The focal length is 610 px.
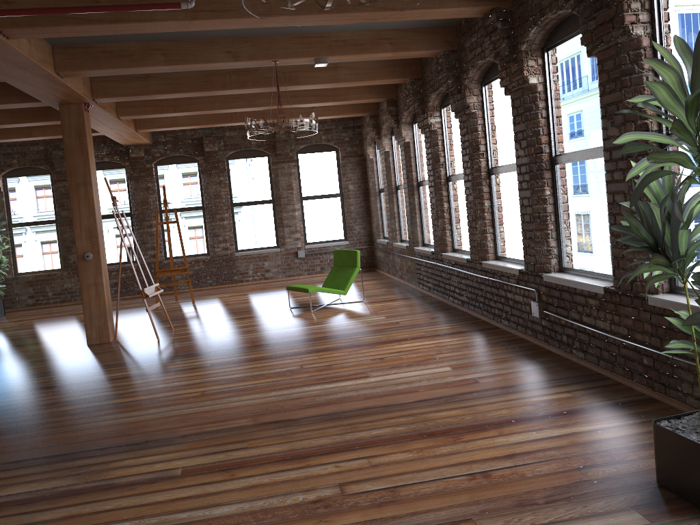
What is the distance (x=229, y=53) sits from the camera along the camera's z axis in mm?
6504

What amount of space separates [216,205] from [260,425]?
29.3ft

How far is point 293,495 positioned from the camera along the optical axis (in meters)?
3.16

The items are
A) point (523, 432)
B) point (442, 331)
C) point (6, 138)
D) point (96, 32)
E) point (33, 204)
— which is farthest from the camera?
point (33, 204)

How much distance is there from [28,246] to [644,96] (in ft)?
40.8

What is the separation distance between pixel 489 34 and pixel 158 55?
11.2 ft

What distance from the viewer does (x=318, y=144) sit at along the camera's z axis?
1314cm

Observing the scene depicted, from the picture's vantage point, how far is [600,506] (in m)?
2.77

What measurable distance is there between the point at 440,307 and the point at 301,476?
16.3 feet

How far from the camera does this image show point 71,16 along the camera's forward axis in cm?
487

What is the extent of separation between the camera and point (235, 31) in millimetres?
6306

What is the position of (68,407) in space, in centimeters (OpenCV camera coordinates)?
(-238, 146, 512)

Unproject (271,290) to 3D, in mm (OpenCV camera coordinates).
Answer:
(-1490, 1063, 11424)

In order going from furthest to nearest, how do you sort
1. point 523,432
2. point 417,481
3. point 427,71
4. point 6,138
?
point 6,138, point 427,71, point 523,432, point 417,481

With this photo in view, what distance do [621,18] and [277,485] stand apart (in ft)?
11.8

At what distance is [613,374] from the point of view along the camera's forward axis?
4519 millimetres

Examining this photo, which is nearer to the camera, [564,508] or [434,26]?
[564,508]

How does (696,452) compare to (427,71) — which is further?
(427,71)

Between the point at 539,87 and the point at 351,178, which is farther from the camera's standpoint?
the point at 351,178

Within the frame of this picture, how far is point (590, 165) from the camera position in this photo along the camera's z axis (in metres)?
4.86

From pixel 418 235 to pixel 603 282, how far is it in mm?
5196

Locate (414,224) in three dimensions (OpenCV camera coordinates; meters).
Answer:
(1.05, -0.16, 9.86)

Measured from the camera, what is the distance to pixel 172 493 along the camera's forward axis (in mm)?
3314
